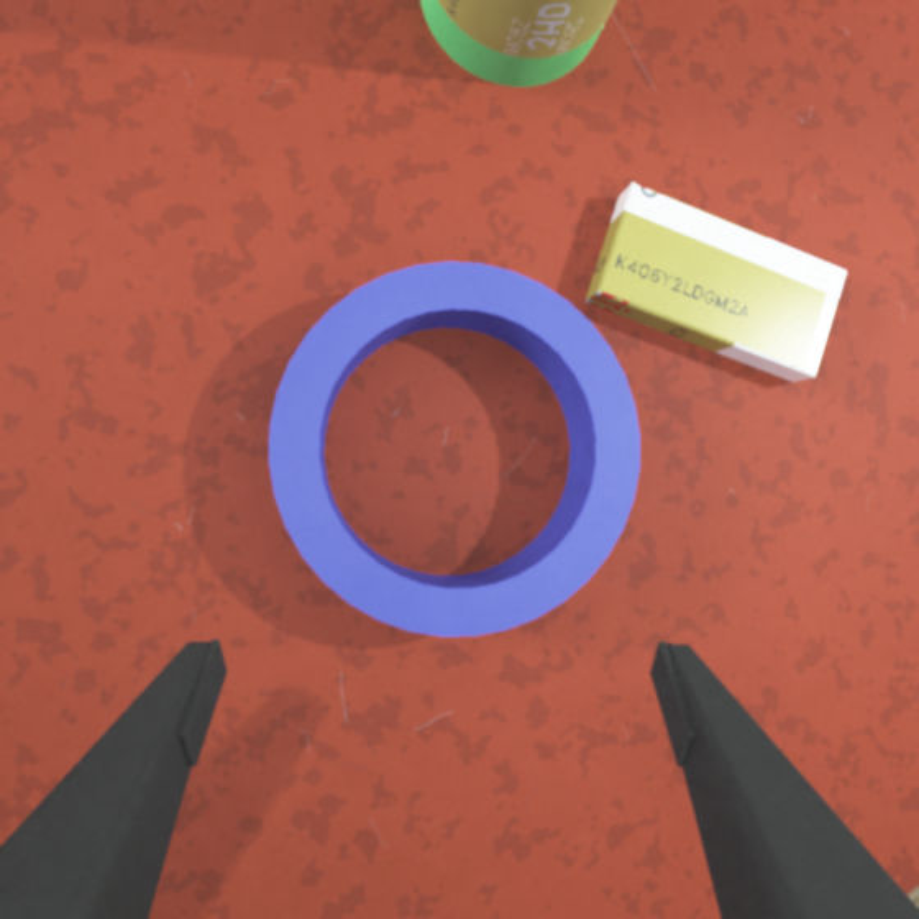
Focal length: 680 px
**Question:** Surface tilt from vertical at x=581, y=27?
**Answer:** 1°

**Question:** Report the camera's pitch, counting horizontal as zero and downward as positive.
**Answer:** 82°

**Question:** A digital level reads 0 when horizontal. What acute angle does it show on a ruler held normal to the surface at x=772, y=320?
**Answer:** 90°

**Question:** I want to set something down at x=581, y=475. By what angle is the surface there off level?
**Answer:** 90°

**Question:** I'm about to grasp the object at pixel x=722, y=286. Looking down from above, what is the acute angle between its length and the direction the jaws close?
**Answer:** 18°

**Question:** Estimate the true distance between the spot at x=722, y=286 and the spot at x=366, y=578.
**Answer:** 0.14 m

